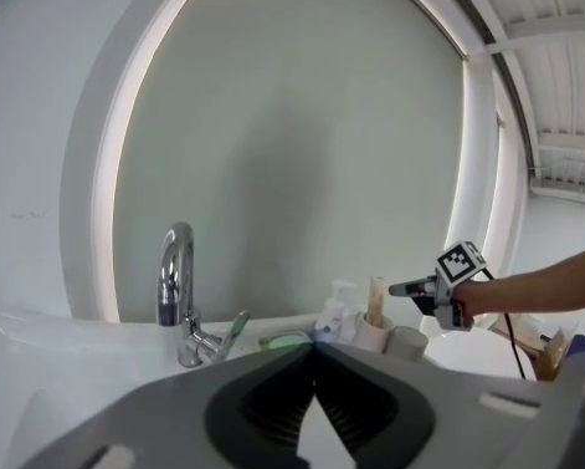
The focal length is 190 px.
- If you stretched a string from the surface at (205, 253) straight to the surface at (261, 309), how long would it be? Roughly is fine.
- 233 millimetres
- In this image, which is closer: the surface at (362, 336) or the surface at (334, 161)?
- the surface at (362, 336)
- Is the distance from the camera to the surface at (405, 218) greater than the distance to the surface at (261, 309)? Yes or no?
- yes
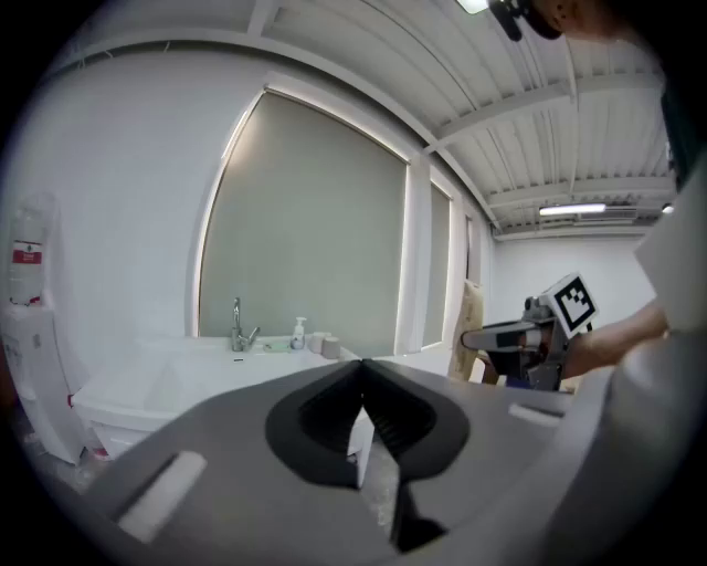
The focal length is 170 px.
- If you stretched a string from the surface at (432, 153) straight to the surface at (283, 304), how long would it be? Roughly is fine.
- 2305 millimetres
- In this image, which is closer: the surface at (239, 203) or the surface at (410, 333)?
- the surface at (239, 203)
- Is the distance from the camera to the surface at (296, 301) greater than the distance to the surface at (432, 153)? Yes or no?
- no
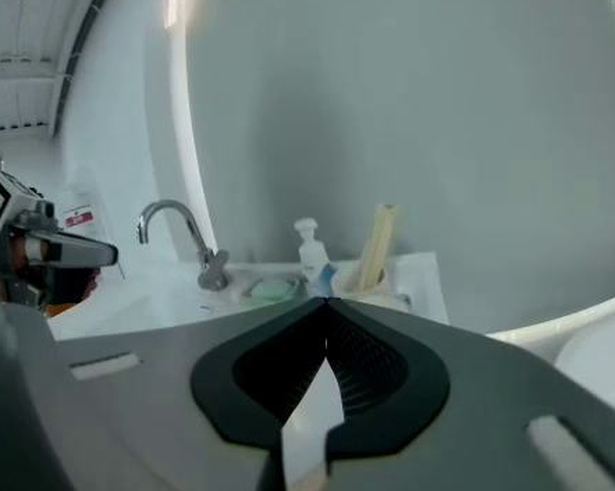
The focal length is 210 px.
- If you stretched a string from the surface at (319, 270) straight to the surface at (361, 36), how long would it be? Roughly is fine.
- 550 millimetres
- Is the distance from the camera to the surface at (319, 270) greater than the distance to the surface at (340, 146)? Yes or no?
- no
